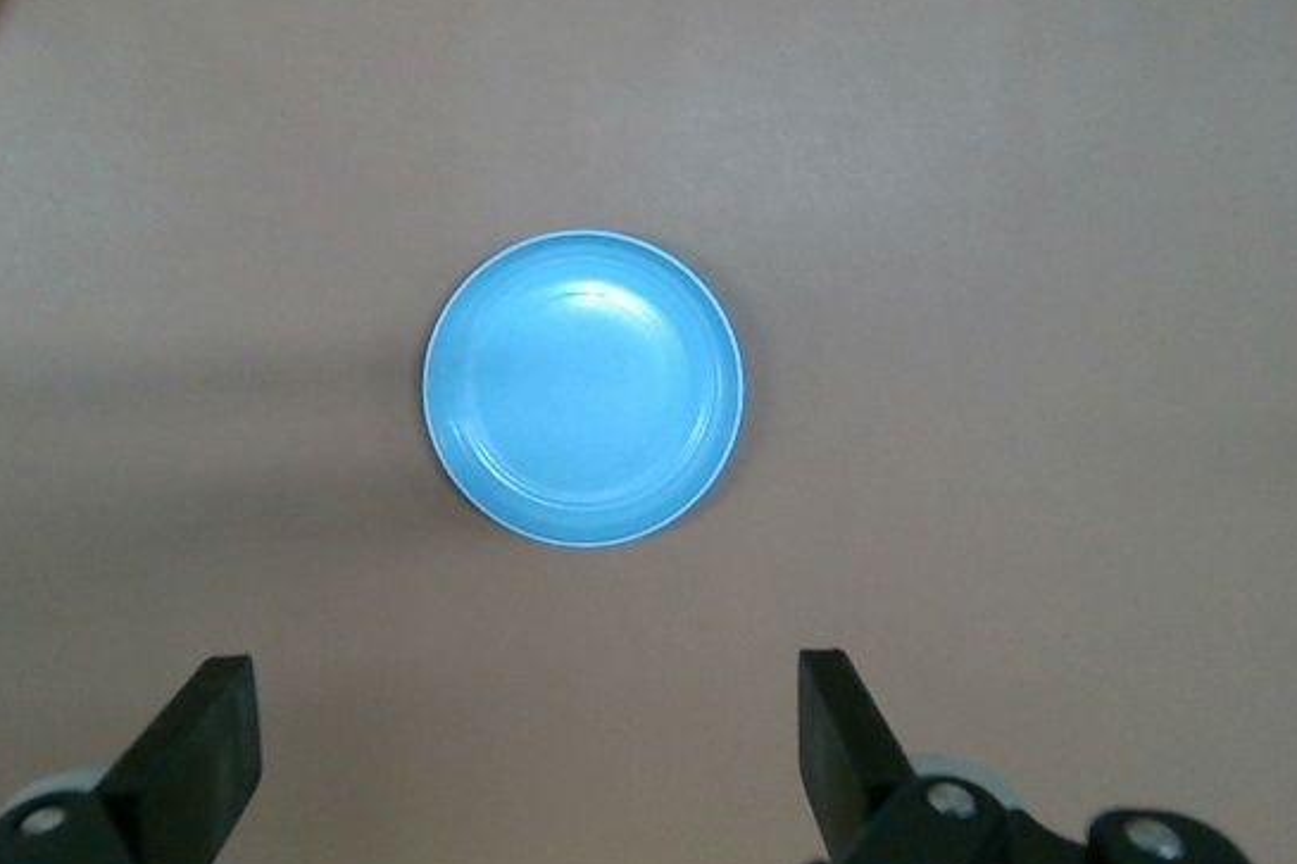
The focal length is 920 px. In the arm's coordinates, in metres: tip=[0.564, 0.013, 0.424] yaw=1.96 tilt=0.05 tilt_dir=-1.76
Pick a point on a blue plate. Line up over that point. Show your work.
Blue plate: at (581, 384)
Spot straight below the gripper: (594, 364)
Gap right in the image: about -0.008 m
Gap up in the image: about -0.013 m
Image right, in the arm's axes = (cos(yaw), sin(yaw)) = (cos(1.96), sin(1.96)) = (-0.379, 0.925)
Image up, in the arm's axes = (-sin(yaw), cos(yaw)) = (-0.925, -0.379)
Move = gap right * image right + gap up * image up = -0.008 * (-0.379, 0.925) + (-0.013) * (-0.925, -0.379) = (0.015, -0.002) m
Target = tip + move = (0.564, 0.013) + (0.015, -0.002) = (0.579, 0.011) m
Distance to move = sqrt(0.015^2 + (-0.002)^2) = 0.015 m
Lined up before the move (within 0.02 m)? 0.015 < 0.02, so yes
